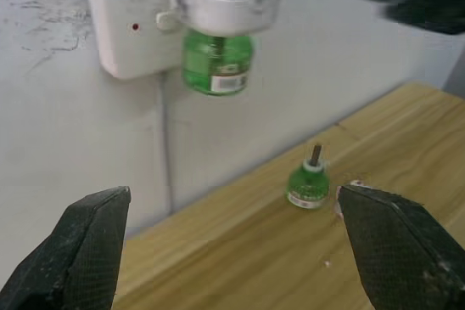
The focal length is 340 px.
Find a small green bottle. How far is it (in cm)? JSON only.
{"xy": [309, 185], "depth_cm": 35.3}
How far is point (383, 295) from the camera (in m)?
0.077
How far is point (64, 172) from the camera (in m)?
0.267
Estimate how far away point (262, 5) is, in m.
0.166
